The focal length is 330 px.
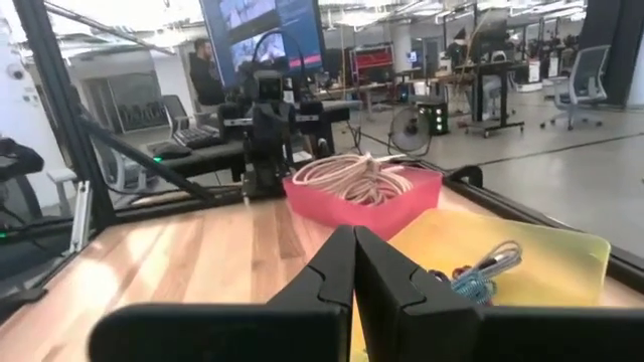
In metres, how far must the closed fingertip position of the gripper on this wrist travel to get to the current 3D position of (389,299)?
0.043

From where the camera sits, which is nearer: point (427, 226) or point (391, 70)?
point (427, 226)

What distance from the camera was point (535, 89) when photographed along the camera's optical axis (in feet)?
15.385

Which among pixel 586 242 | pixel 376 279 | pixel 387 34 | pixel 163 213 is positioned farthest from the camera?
pixel 387 34

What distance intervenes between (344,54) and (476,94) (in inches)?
71.34

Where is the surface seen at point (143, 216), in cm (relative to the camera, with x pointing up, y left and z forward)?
(-7.0, 37.9, 69.3)

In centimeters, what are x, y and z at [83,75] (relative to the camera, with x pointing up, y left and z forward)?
(118.6, 263.6, 358.4)

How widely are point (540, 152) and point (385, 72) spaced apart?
2034 millimetres

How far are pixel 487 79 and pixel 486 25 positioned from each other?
2.201 feet

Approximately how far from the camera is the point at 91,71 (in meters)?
3.592

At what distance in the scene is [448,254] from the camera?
420mm

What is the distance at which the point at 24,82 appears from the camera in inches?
99.87

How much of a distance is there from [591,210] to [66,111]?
111.78 inches

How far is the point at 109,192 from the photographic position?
777 millimetres

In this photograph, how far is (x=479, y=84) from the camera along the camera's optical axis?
14.035 feet

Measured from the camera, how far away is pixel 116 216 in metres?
0.697

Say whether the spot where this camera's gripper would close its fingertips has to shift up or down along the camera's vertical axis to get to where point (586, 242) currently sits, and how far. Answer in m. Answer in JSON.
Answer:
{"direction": "down", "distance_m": 0.043}

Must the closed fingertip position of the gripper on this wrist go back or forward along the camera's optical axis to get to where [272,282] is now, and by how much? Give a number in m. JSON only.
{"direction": "forward", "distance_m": 0.304}

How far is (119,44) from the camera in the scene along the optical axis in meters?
3.588

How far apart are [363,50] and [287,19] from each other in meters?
3.313

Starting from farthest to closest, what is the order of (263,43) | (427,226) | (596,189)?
(596,189)
(263,43)
(427,226)

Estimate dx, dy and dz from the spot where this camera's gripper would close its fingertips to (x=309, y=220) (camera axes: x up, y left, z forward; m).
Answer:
(-0.047, 0.034, 0.471)

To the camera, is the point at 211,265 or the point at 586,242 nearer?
the point at 586,242

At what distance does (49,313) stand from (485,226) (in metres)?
0.553

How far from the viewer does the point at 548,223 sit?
443 mm

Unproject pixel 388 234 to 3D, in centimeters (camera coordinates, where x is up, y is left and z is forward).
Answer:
(-7.9, -10.2, 50.8)

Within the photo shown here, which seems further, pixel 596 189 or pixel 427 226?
pixel 596 189
